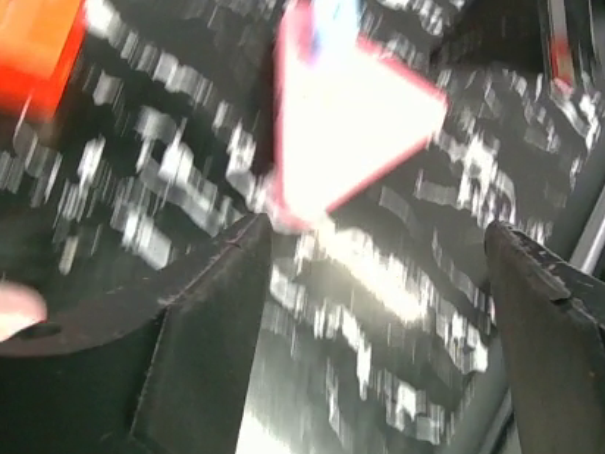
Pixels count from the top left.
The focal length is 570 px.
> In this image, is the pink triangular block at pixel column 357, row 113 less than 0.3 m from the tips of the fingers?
Yes
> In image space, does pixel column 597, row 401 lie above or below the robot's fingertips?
Below
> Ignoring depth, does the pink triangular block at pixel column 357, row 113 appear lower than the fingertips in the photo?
No
